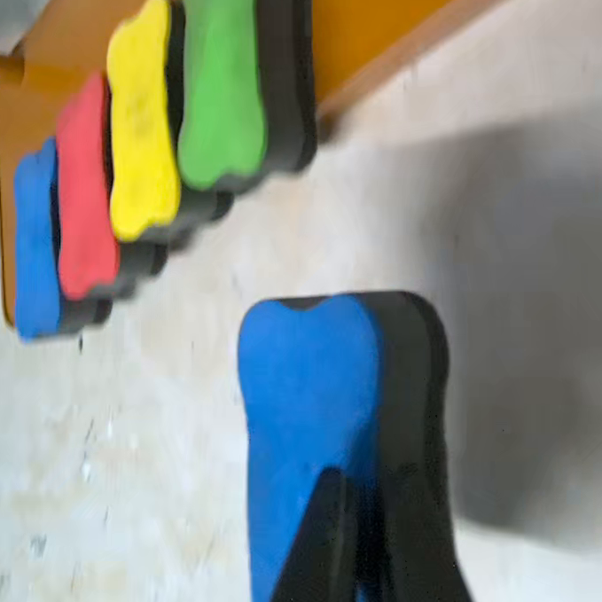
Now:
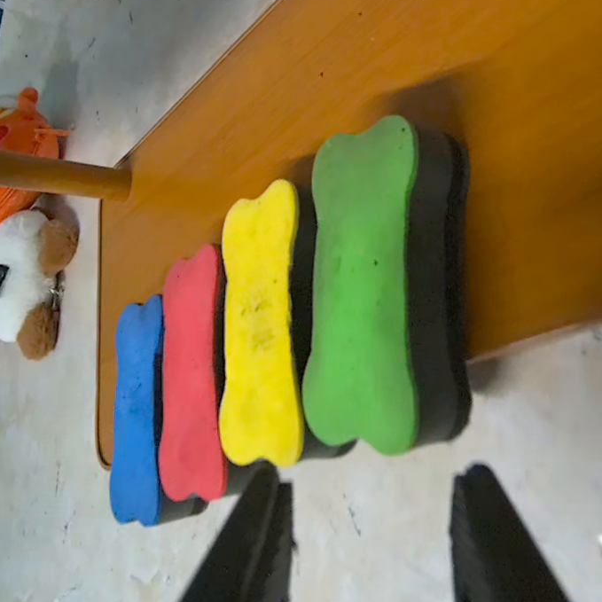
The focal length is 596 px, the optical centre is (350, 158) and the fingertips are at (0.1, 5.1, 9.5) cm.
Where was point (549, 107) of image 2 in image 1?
out of view
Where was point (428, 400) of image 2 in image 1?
[275, 117]
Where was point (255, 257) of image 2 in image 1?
[136, 64]
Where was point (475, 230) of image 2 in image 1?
[319, 6]
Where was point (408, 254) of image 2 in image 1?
[258, 9]
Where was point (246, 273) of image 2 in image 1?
[128, 80]
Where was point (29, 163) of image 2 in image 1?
out of view
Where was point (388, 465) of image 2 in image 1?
[262, 231]
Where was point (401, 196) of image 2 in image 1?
out of view
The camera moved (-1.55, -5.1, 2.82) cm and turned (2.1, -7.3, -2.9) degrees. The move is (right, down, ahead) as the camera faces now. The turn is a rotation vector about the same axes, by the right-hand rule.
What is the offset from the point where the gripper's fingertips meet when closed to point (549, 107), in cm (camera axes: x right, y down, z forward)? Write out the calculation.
Match in image 1: out of view, so can't triangulate
Estimated depth ~ 13.7 cm
Right of the camera = (x - centre x) * depth / focal length = (549 - 350) * 13.7 / 596 = 4.6 cm
Down from the camera = (y - centre y) * depth / focal length = (107 - 158) * 13.7 / 596 = -1.2 cm
From the fingertips = (right, down, depth) - fingertips = (4.6, -1.2, 13.7) - (0.1, 5.1, 9.5) = (4.5, -6.3, 4.2) cm
Between the fingers? no
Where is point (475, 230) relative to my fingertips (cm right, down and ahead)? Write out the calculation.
Match in image 1: (319, 6)
Lens distortion: small, but non-square pixels can throw off triangulation
Estimated depth ~ 14.6 cm
Right of the camera = (x - centre x) * depth / focal length = (475 - 350) * 14.6 / 596 = 3.1 cm
Down from the camera = (y - centre y) * depth / focal length = (230 - 158) * 14.6 / 596 = 1.8 cm
From the fingertips = (right, down, depth) - fingertips = (3.1, 1.8, 14.6) - (0.1, 5.1, 9.5) = (3.0, -3.3, 5.1) cm
Between the fingers? no
